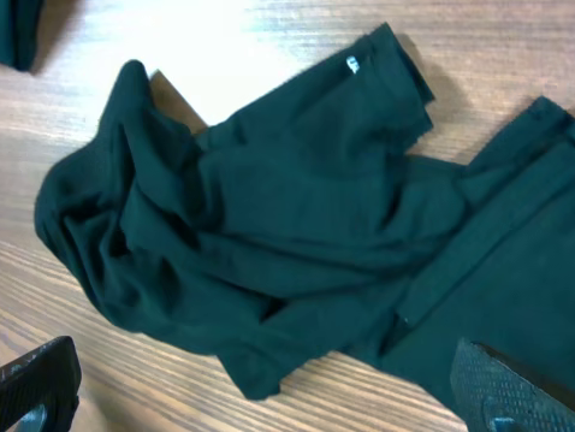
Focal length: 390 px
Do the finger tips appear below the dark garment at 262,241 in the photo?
Yes.
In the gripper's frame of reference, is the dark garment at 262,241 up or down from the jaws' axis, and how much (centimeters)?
It's 7.0 centimeters down.
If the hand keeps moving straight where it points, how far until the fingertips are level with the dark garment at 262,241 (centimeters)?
About 18.8 centimeters, forward only.
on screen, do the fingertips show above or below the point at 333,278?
In the picture, the fingertips are below the point at 333,278.
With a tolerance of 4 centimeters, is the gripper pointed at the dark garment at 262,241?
No
